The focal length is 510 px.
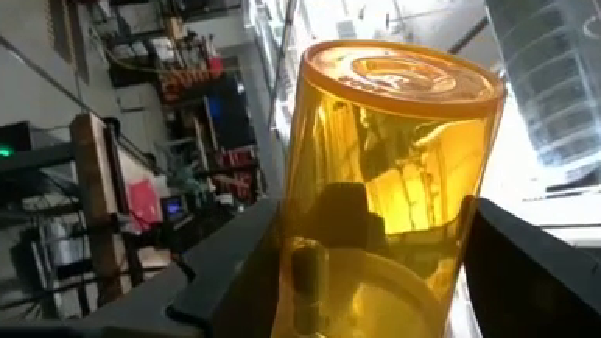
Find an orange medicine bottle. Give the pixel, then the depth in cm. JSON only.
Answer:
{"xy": [385, 195], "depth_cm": 8.8}

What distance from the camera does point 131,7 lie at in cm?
544.1

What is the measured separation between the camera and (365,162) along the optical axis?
87mm

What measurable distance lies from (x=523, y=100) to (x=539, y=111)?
0.108 m

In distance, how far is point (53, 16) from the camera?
4.234 meters

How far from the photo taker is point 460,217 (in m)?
0.092

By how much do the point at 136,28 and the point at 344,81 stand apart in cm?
582.1

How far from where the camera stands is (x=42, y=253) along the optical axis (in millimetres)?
2483

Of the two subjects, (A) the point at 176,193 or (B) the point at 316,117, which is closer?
(B) the point at 316,117

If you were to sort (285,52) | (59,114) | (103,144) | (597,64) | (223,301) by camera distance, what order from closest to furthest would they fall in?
(223,301) < (103,144) < (597,64) < (59,114) < (285,52)

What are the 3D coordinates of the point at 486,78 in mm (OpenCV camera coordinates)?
(36, -17, 94)

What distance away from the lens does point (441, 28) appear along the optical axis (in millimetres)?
3583

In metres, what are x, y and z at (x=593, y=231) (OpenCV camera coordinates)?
(0.978, 0.209, 1.628)

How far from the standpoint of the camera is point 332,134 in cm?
8.8

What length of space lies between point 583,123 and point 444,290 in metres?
2.289

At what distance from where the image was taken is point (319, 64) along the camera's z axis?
9.2 centimetres

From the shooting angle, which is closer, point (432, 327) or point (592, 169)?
point (432, 327)

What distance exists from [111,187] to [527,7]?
194.2 cm
